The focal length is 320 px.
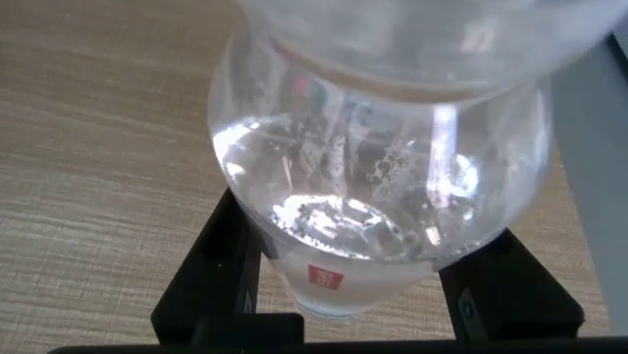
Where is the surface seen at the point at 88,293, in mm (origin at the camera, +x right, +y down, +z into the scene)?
(-116, 61, 165)

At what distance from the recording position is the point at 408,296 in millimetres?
197

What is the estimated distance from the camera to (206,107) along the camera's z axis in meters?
0.226

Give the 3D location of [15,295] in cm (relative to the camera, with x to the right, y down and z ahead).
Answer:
(-14.8, 5.9, 15.9)

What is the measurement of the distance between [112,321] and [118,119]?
0.404ft

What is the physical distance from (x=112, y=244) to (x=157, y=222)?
25 millimetres

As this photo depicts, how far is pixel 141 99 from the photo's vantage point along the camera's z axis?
8.60 inches

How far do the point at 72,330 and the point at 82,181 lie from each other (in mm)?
81

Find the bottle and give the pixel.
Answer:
[373,187]

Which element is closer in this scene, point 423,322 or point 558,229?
point 423,322

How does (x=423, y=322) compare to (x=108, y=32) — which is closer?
(x=423, y=322)

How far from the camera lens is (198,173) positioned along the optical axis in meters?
0.204

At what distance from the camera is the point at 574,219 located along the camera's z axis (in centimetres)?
25.1

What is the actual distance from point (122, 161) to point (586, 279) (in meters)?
0.327

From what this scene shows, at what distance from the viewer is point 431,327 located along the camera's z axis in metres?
0.192

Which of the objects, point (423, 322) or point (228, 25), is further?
point (228, 25)

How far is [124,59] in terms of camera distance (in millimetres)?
229

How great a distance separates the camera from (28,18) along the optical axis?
0.229m
